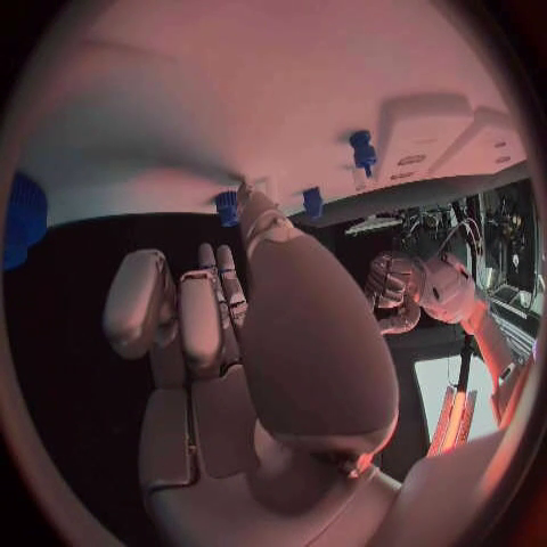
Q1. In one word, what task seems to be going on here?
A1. Manipulation

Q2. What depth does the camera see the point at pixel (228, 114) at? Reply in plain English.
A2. In this image, the depth of the point at pixel (228, 114) is roughly 4.6 centimeters.

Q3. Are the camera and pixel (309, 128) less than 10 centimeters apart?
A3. yes

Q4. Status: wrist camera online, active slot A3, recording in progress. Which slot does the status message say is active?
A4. Slot A3

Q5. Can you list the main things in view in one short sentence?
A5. I can see a robot hand up close, a second robot hand, several blue plastic pieces, some white parts and a pale surface.

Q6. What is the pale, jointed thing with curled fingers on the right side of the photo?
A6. It is another robot hand attached to a robot arm.

